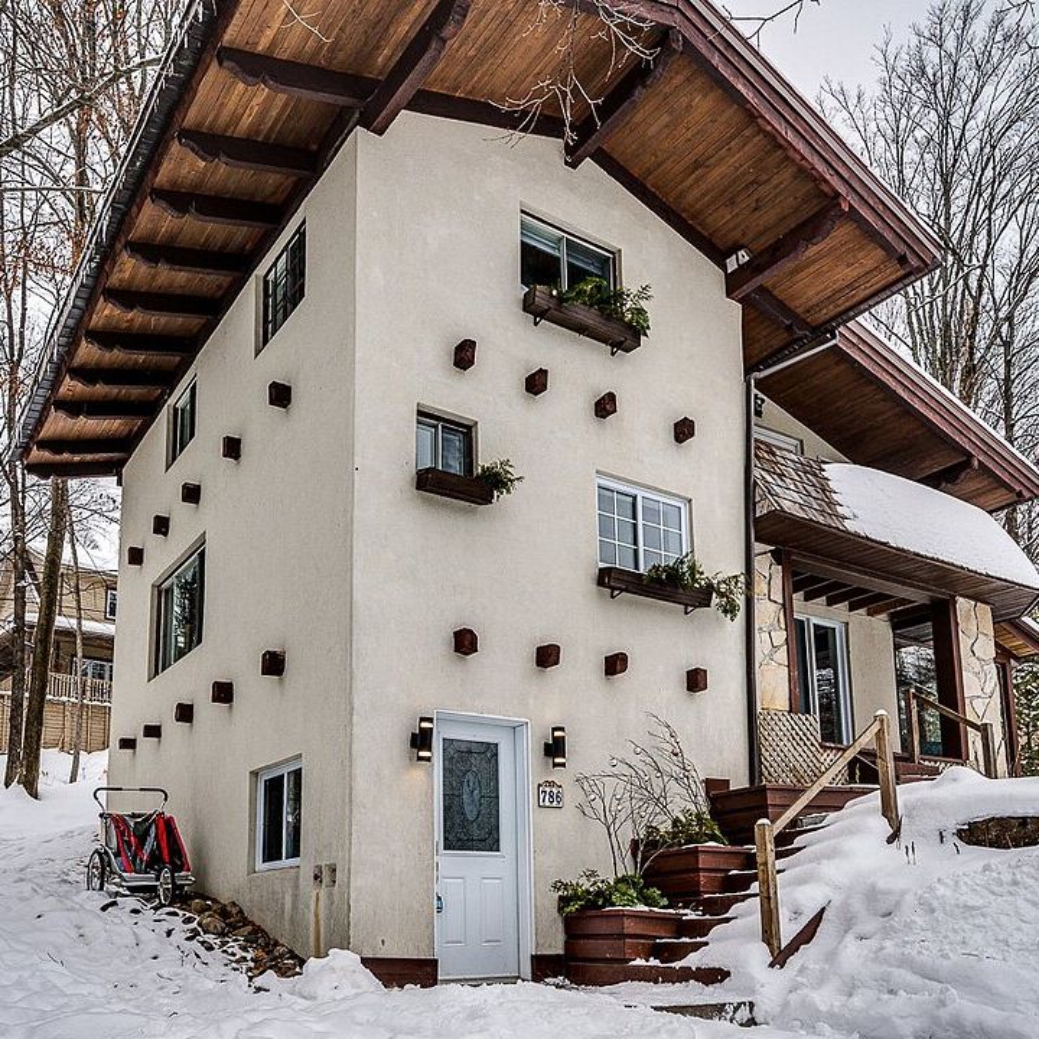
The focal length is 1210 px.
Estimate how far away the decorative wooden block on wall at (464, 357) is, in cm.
962.5
